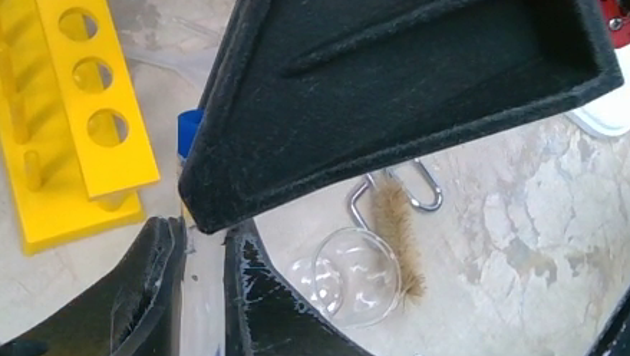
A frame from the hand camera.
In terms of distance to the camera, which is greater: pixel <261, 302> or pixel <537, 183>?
In this photo, of pixel <261, 302> and pixel <537, 183>, the more distant one is pixel <537, 183>.
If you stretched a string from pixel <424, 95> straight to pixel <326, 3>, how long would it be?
In the real scene, pixel <424, 95> and pixel <326, 3> are separated by 2.5 cm, point to point.
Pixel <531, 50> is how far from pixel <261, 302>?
The real-world distance between pixel <261, 302> and pixel <531, 50> is approximately 6.5 cm.
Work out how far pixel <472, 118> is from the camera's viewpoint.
The z-distance from the camera to pixel <472, 118> is 11.2 cm.
